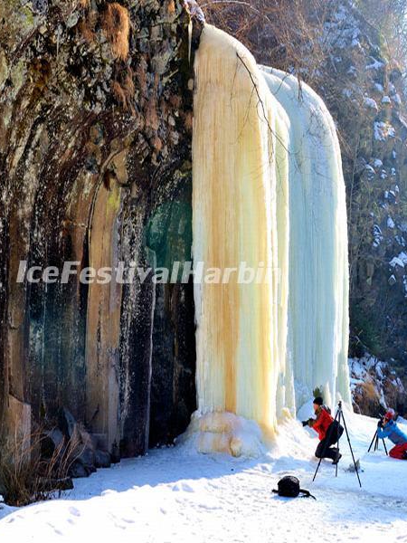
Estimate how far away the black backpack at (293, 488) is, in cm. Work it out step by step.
Edge pixels: (271, 491), (312, 494)
Physical size ≈ 37.4 cm
Size in the image = √((312 − 271)² + (494 − 491)²) = 41 px
Focal length ≈ 710 px
Distance from the camera = focal length × physical size ÷ size in the image = 710 × 37.4 ÷ 41 = 647.7 cm
